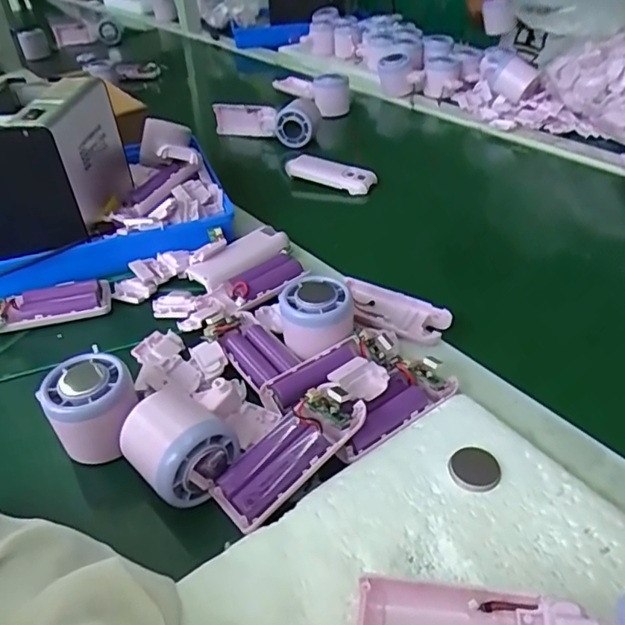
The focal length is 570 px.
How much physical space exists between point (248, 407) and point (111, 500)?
0.384 ft

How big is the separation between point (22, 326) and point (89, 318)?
0.06m

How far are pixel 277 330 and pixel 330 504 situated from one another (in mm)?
170

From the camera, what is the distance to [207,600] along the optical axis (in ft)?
0.97

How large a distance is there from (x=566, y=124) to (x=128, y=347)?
2.132ft

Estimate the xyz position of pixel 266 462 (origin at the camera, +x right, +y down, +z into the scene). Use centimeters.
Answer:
(-2.8, 9.1, 34.4)

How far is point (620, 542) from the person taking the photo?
1.011ft

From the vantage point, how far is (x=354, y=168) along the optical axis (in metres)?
0.69

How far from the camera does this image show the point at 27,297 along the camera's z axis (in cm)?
49.5

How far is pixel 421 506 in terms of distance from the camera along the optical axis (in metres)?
0.33

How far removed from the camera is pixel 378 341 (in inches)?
16.68

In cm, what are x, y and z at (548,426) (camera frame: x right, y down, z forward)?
(16.0, 7.8, 38.4)

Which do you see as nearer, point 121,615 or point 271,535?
point 121,615

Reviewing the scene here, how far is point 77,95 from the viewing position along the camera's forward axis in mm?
517

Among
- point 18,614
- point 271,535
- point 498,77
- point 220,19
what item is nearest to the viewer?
point 18,614

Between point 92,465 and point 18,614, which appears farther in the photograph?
point 92,465

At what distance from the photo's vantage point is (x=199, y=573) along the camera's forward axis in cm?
30.9

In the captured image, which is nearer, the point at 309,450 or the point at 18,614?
the point at 18,614

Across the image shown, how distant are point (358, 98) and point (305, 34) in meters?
0.22

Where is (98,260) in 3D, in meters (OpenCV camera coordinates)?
(-0.203, -0.049, 0.537)

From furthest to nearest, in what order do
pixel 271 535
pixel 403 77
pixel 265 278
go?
pixel 403 77
pixel 265 278
pixel 271 535

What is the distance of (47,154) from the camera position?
494 millimetres

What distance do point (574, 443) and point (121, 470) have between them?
30.6 centimetres
